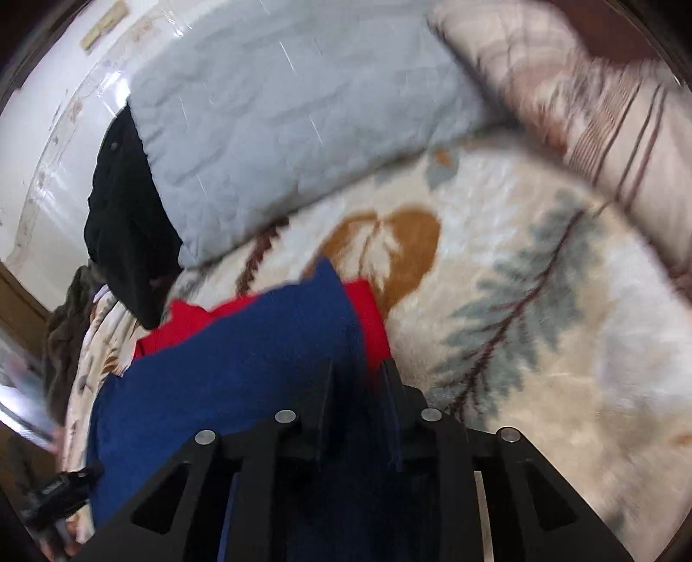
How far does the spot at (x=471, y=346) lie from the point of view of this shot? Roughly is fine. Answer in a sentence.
That's 5 in.

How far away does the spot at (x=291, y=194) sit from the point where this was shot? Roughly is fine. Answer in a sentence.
That's 10 in.

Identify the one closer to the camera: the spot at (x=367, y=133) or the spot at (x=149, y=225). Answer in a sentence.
Pretty sure it's the spot at (x=367, y=133).

